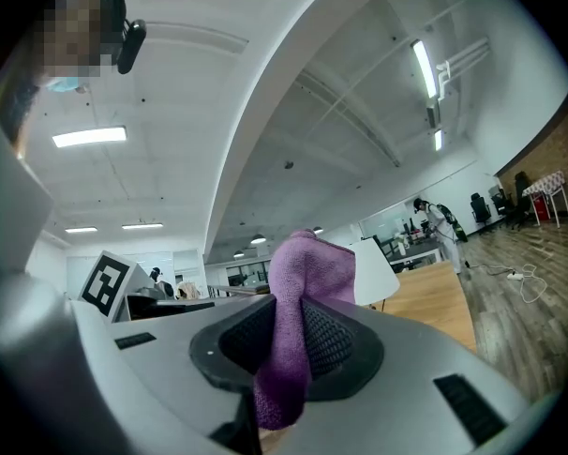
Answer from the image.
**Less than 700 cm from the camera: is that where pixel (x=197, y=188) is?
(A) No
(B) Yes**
B

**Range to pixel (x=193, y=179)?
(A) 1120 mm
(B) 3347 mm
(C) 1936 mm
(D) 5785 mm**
B

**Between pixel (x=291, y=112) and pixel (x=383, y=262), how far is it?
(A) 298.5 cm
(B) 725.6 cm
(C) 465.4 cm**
A

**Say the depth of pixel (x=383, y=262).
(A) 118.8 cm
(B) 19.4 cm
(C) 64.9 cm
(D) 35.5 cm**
D

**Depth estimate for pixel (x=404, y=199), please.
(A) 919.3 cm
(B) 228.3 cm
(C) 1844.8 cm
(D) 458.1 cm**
D

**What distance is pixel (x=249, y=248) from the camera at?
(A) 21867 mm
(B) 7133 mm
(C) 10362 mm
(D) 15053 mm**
B

